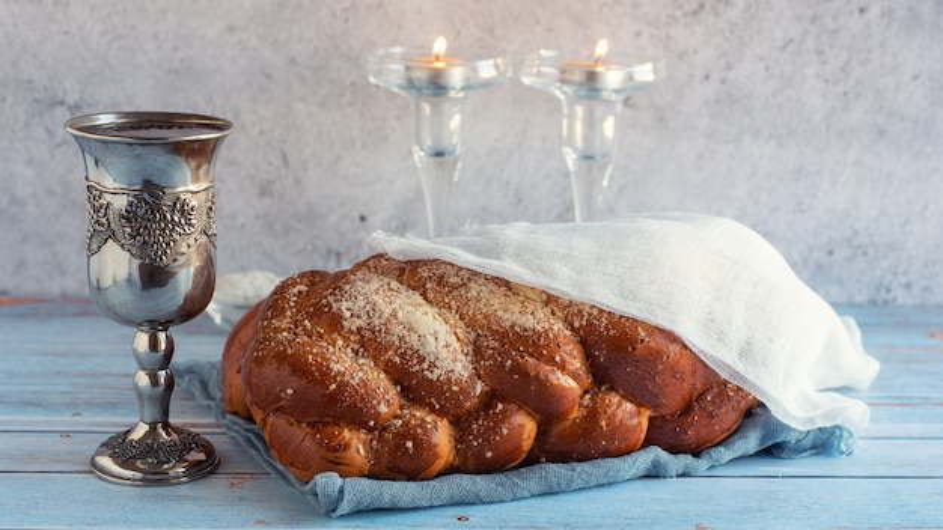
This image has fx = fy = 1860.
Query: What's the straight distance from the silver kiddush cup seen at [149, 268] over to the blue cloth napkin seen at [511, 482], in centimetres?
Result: approximately 19.1 cm
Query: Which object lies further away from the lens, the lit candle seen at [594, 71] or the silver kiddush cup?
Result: the lit candle
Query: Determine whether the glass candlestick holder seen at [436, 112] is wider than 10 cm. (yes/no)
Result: no
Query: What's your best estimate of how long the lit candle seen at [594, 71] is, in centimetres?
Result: approximately 3.8 cm
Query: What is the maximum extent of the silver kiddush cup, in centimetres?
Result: approximately 16.7 cm
